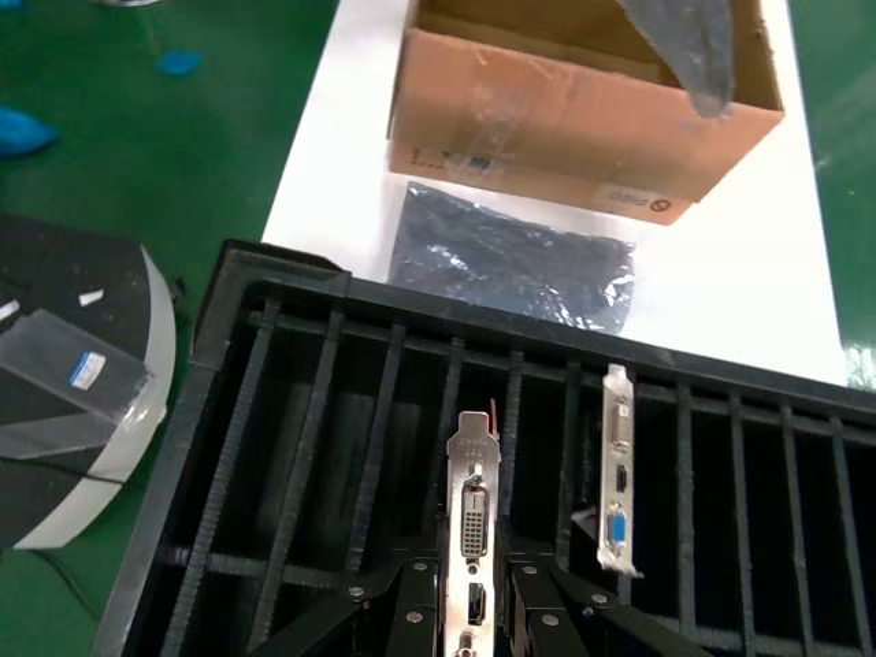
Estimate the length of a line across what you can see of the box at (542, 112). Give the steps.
Physical span ~ 31.3 cm
Edge pixels: (393, 112), (782, 112)
Span in pixels = 782 - 393 = 389 px
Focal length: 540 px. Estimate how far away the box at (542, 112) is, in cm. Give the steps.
Depth = focal length * physical span / span in pixels = 540 * 31.3 / 389 = 43.4 cm
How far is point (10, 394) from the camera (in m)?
0.768
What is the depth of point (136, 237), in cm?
114.9
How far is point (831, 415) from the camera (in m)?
0.377
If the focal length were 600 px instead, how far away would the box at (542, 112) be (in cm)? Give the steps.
Depth = focal length * physical span / span in pixels = 600 * 31.3 / 389 = 48.3 cm
